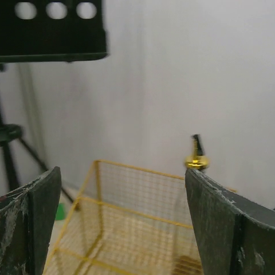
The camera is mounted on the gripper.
- lateral correction for the music stand seen at [0, 137]: Left.
- gripper approach distance the music stand seen at [0, 137]: 203 millimeters.
